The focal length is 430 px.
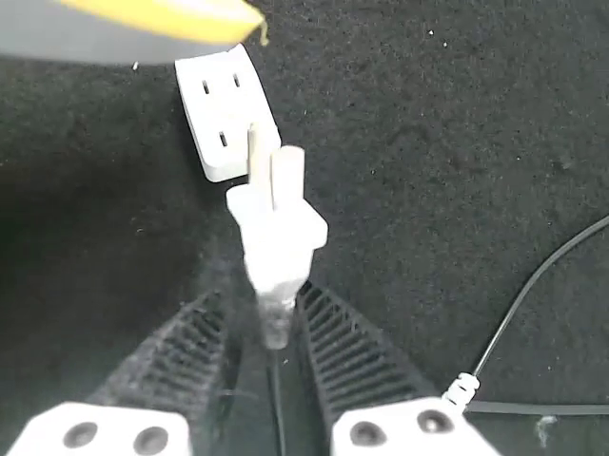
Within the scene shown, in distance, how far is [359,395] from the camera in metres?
0.082

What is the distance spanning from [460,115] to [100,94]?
15.6 cm

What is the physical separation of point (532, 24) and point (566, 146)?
0.066m

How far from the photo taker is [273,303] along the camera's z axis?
0.111 meters

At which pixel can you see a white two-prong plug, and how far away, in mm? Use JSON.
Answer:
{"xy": [278, 229], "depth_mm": 99}

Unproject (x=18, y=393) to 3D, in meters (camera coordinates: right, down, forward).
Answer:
(-0.095, 0.058, 0.147)

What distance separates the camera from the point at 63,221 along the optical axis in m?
0.157

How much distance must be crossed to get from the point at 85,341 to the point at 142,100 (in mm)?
93

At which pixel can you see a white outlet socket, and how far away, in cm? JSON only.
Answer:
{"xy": [221, 115], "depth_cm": 15.5}

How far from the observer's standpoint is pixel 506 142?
20.7cm

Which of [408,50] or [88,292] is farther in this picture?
[408,50]

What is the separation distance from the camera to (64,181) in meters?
0.159

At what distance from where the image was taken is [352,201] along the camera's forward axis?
7.27 inches

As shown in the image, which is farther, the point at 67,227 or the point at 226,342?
the point at 67,227

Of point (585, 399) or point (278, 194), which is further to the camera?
point (585, 399)

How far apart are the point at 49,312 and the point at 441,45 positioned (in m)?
0.201

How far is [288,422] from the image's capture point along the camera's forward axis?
0.165 m

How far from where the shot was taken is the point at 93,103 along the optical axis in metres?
0.165

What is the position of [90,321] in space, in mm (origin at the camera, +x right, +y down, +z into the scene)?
(-74, 36, 155)
